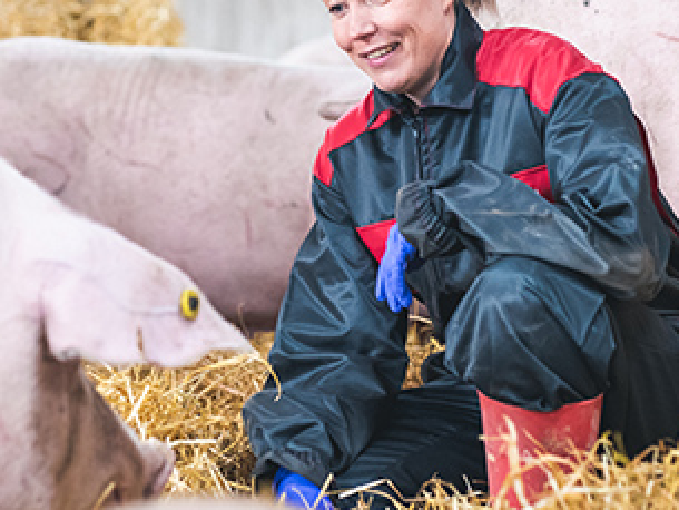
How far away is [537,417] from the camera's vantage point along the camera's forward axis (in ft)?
6.19

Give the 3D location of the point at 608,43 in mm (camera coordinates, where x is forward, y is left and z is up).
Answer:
(2954, -625, 492)

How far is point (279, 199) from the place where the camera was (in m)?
3.35

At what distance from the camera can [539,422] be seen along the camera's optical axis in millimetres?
1891

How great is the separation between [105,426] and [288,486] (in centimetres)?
55

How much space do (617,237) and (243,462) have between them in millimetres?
872

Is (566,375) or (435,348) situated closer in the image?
(566,375)

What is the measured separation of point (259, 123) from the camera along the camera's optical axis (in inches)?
135

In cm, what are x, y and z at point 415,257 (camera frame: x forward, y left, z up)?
(208, -12, 0)

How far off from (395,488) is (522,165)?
56 cm

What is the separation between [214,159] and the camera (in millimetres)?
3428

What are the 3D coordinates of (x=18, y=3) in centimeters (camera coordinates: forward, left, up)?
(549, 141, 110)

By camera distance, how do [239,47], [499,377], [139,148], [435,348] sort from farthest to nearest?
[239,47] > [139,148] > [435,348] > [499,377]

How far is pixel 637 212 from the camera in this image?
6.11 feet

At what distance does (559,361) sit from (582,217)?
211mm

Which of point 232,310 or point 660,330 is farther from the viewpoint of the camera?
point 232,310

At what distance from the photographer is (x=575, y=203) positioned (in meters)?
1.89

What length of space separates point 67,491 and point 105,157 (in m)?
2.09

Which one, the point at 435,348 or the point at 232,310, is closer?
the point at 435,348

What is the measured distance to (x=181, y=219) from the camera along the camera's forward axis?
11.3ft

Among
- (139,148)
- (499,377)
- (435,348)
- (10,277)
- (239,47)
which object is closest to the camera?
(10,277)

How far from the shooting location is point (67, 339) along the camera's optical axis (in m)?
1.36

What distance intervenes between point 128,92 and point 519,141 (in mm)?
1748
